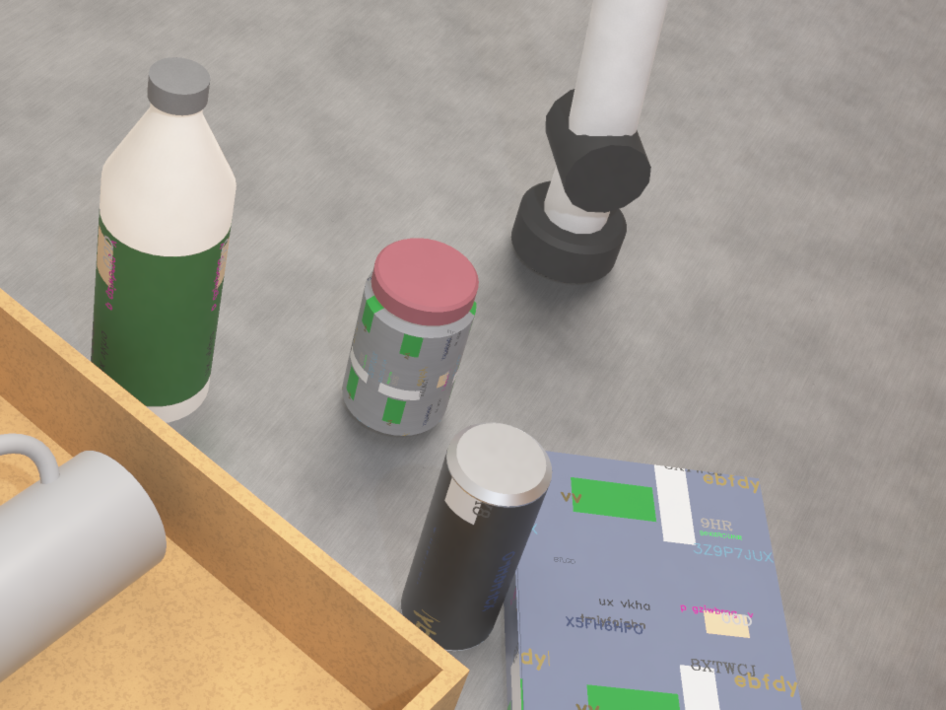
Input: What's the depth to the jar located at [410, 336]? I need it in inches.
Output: 34.0 inches
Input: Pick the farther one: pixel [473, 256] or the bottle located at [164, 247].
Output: Pixel [473, 256]
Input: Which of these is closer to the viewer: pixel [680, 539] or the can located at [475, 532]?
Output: The can located at [475, 532]
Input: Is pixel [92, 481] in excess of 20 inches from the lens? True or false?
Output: True
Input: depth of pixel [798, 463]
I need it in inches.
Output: 38.9 inches
